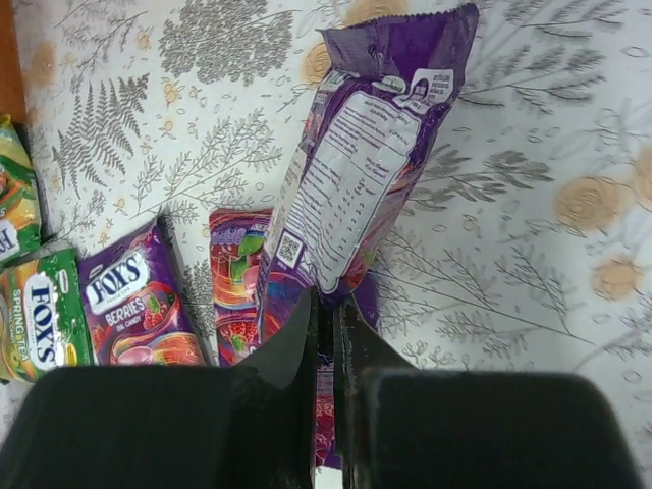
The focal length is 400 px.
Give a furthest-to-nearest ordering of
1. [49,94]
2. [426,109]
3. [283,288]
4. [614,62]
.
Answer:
[49,94] > [614,62] > [283,288] > [426,109]

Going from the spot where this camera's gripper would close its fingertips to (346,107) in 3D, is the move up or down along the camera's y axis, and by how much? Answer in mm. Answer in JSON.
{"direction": "up", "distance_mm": 64}

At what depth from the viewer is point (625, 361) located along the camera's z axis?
0.193 meters

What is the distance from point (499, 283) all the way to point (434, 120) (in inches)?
5.46

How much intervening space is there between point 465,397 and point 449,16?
0.108 m

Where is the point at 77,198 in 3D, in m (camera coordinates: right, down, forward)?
(-0.248, -0.050, 0.390)

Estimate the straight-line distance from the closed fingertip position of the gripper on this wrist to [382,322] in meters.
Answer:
0.110

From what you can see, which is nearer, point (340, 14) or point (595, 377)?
point (595, 377)

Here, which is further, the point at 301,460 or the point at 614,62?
the point at 614,62

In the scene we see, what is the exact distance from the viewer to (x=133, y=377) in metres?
0.034

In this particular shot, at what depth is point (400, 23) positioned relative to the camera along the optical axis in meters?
0.113

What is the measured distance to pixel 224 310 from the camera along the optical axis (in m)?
0.282

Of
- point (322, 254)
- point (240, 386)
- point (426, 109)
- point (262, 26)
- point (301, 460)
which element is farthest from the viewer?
point (262, 26)

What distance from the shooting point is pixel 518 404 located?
3.2 cm

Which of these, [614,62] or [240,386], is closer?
[240,386]

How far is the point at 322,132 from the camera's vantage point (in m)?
0.137

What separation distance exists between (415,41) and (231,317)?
220 millimetres

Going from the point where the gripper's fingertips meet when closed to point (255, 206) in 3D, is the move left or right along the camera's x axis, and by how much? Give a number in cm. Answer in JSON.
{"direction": "left", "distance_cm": 5.3}

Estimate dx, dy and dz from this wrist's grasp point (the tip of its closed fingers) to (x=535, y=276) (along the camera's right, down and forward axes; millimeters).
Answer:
(109, -4, 60)

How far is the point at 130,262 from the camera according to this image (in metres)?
0.322

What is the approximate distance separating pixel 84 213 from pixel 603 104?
1.388 ft

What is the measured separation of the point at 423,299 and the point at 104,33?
366 millimetres

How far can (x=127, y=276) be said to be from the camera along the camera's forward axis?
1.069 feet

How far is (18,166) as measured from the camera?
40.7cm

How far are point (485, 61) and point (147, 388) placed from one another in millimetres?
236

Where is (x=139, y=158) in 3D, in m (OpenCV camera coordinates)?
(-0.166, -0.079, 0.346)

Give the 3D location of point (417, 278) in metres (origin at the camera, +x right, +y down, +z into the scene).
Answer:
(0.052, 0.018, 0.239)
